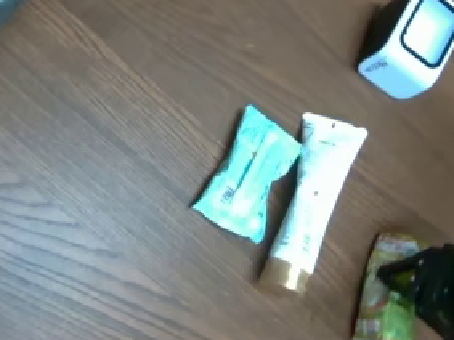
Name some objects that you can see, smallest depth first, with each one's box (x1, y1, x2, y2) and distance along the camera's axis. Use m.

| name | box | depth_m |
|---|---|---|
| light blue packet | [193, 106, 302, 244] | 0.531 |
| white cosmetic tube | [260, 112, 367, 293] | 0.584 |

